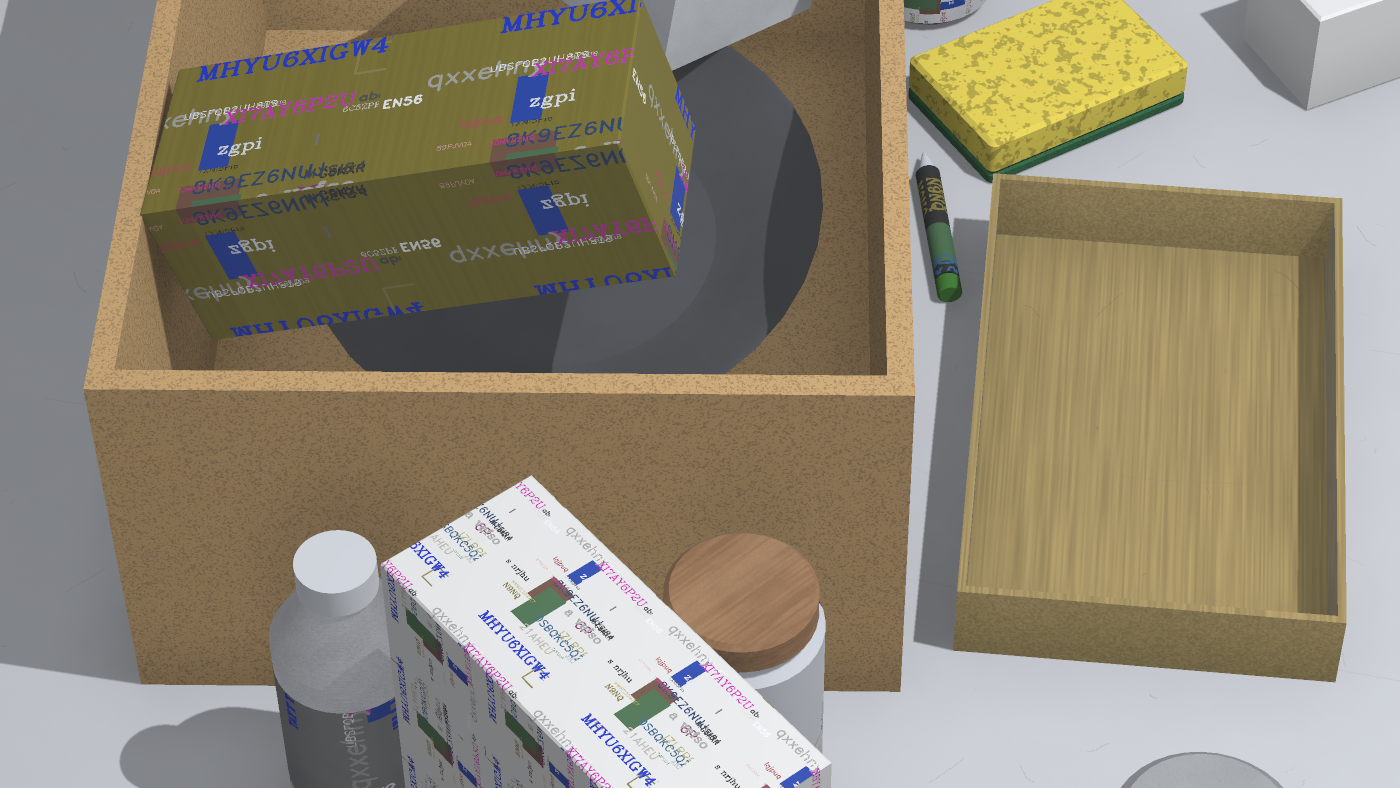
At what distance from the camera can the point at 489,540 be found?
3.933ft

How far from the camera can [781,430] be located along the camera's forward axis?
1.305m

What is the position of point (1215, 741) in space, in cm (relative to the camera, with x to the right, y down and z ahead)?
(20.0, 13.5, 139.6)

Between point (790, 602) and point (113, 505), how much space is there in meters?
0.265

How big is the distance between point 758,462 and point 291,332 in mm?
308

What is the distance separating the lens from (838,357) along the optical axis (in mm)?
1536

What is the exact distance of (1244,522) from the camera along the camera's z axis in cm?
146.9

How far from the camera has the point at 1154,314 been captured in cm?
155.1

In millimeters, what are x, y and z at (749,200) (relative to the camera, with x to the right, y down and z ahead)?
(21, -80, 1493)

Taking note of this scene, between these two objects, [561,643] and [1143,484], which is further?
[1143,484]

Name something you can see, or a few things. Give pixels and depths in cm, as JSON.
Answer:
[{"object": "box", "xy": [423, 170], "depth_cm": 132.7}, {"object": "bottle", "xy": [336, 669], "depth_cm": 129.8}]

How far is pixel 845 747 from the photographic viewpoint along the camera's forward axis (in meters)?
1.396

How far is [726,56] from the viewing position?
1518 mm

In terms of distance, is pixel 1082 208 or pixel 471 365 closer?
pixel 471 365

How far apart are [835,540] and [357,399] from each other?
0.190 m

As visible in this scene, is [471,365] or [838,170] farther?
[838,170]

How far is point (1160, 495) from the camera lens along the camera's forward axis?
58.26 inches

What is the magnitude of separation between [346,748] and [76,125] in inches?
17.21
